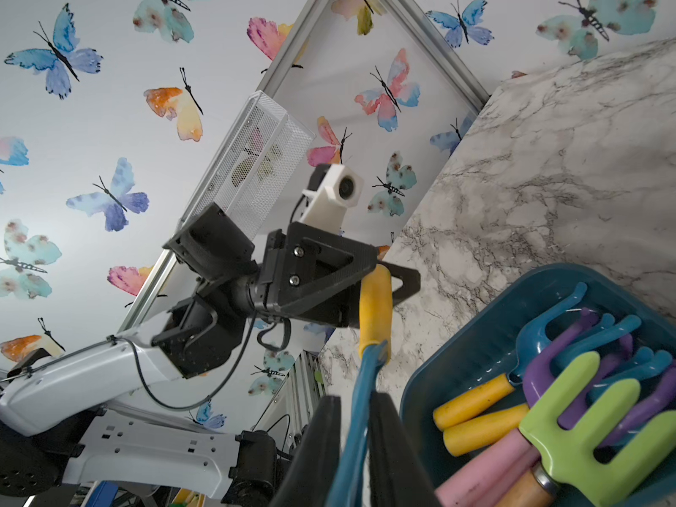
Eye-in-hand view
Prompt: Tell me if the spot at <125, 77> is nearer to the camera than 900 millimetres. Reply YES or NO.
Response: YES.

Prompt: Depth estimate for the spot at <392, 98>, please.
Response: Roughly 63.7 centimetres.

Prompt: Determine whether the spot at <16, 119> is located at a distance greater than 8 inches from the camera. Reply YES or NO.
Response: YES.

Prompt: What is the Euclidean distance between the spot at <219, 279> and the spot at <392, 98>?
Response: Roughly 56.3 centimetres.

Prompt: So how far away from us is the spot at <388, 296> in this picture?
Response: Roughly 17.2 centimetres.

